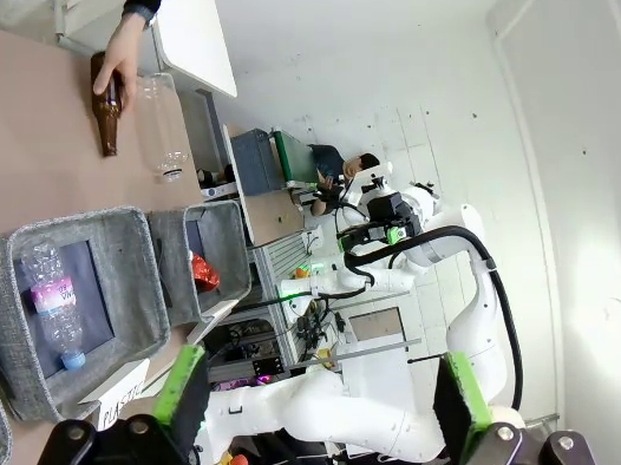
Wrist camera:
- farther object (pixel (298,155) | pixel (458,170)): pixel (458,170)
- farther object (pixel (298,355) | pixel (228,339)): pixel (228,339)
- farther object (pixel (26,287) | pixel (99,336)): pixel (99,336)
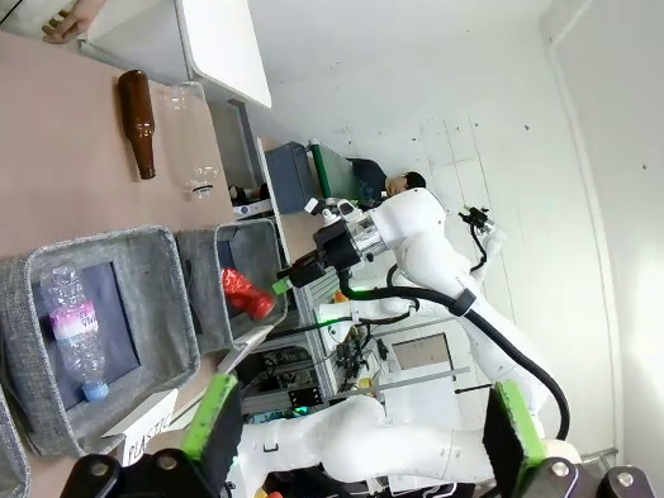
- farther object (pixel (568,300) | pixel (634,227)): pixel (568,300)
- farther object (pixel (569,228) | pixel (304,295)): pixel (569,228)
- farther object (pixel (477,314) | pixel (492,96)): pixel (492,96)
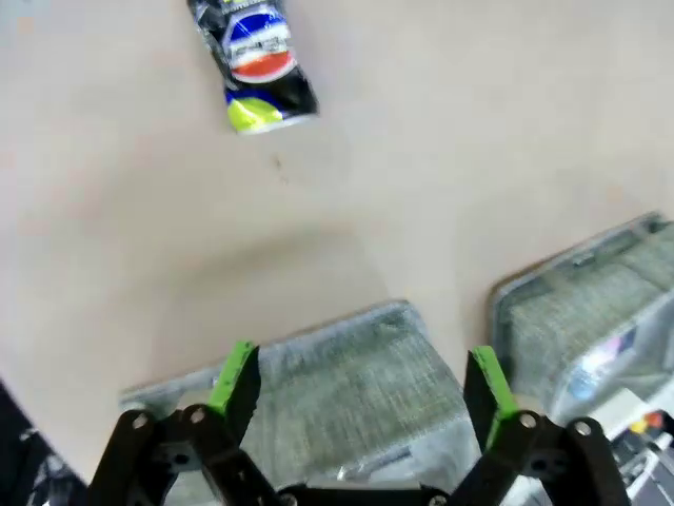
- farther object (pixel (356,210) | pixel (159,138)): pixel (356,210)
- farther object (pixel (413,217) | pixel (161,210)): pixel (413,217)
- farther object (pixel (393,39) | pixel (468,297)): pixel (468,297)
